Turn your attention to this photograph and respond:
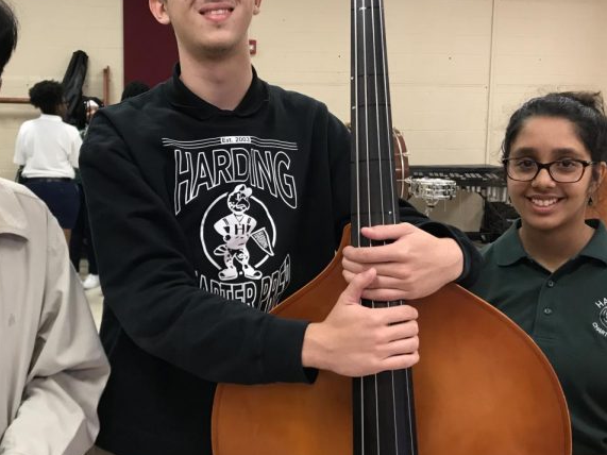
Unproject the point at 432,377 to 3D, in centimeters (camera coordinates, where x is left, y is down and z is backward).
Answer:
(-21, 24, -115)

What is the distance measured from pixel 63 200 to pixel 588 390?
444cm

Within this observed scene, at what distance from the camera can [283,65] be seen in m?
7.49

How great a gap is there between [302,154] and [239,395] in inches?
19.0

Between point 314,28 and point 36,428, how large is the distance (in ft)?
22.5

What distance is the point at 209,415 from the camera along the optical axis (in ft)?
4.13

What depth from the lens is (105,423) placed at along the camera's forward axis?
1297 mm

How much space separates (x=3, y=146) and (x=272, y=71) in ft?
9.85

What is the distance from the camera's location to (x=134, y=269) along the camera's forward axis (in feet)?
3.67

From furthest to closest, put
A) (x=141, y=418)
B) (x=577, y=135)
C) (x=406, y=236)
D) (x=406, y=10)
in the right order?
(x=406, y=10) → (x=577, y=135) → (x=141, y=418) → (x=406, y=236)

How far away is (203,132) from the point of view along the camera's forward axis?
1273 millimetres

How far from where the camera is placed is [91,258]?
215 inches

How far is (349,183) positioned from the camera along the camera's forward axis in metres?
1.38

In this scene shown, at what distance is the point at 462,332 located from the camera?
1.15 meters

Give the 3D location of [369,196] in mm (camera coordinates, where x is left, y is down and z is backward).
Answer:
(-105, -51, -1115)

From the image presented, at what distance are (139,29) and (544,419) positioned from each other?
6.63 meters

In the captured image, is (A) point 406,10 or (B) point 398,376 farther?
(A) point 406,10

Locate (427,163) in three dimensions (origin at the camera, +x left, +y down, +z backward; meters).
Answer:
(-1.43, -0.75, -8.06)

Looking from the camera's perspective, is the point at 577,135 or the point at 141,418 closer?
the point at 141,418

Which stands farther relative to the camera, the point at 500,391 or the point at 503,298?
the point at 503,298

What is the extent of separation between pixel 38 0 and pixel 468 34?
477cm

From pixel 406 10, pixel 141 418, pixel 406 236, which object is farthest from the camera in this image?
pixel 406 10

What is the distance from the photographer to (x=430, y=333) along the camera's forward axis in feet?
3.77
